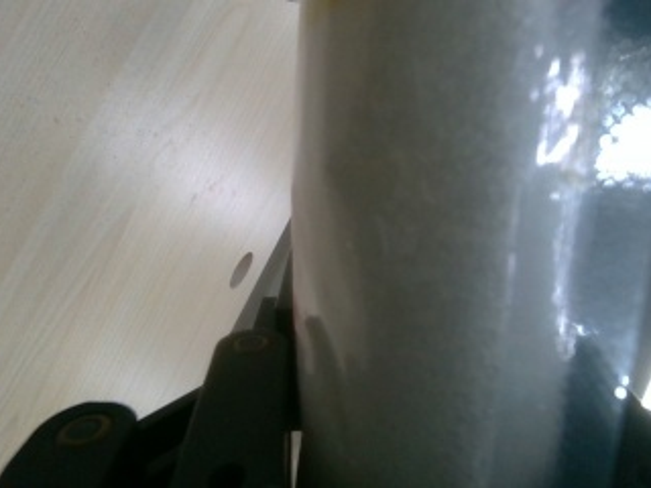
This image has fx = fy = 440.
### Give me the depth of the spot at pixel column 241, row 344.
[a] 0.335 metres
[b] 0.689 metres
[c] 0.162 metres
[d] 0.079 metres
d

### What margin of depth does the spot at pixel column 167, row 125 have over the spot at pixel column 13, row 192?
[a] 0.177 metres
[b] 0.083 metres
b

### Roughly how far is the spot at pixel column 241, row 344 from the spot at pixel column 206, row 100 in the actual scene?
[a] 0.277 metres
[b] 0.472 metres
a

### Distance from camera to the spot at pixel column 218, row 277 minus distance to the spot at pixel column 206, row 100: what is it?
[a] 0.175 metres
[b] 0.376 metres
a

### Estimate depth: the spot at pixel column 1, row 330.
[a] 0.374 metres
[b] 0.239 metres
b

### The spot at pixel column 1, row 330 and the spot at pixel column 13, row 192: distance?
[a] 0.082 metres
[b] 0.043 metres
a

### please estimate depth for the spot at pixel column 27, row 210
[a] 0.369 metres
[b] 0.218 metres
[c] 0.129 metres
b

